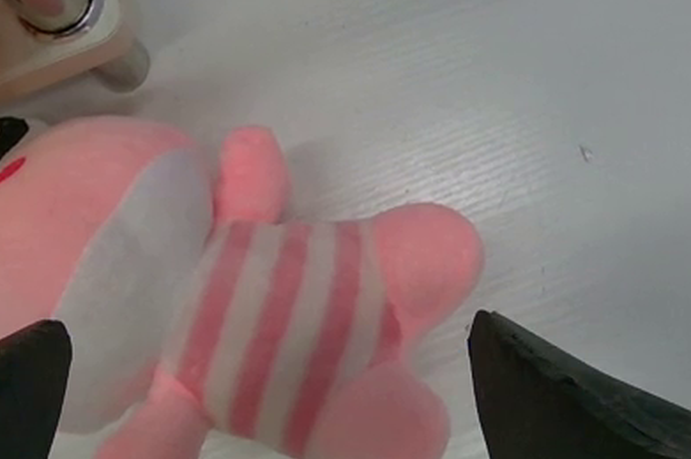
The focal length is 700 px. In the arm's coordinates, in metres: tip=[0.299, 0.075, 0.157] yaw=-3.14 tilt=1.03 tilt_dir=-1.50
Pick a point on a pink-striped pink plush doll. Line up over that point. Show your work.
Pink-striped pink plush doll: pixel (214, 315)
Where the gripper would land: (301, 339)
Error right in the image ≈ -0.026 m
Error up in the image ≈ 0.008 m
Image right, in the arm's axes = (cos(yaw), sin(yaw)) = (cos(-3.14), sin(-3.14)) = (-1.000, -0.002)
Image up, in the arm's axes = (-sin(yaw), cos(yaw)) = (0.002, -1.000)
Move = error right × image right + error up × image up = -0.026 × (-1.000, -0.002) + 0.008 × (0.002, -1.000) = (0.026, -0.008) m
Target = tip + move = (0.299, 0.075) + (0.026, -0.008) = (0.325, 0.067) m
Distance to move = √(0.026² + (-0.008)²) = 0.027 m
Lined up before moving (within 0.02 m)? 0.027 ≥ 0.02, so no
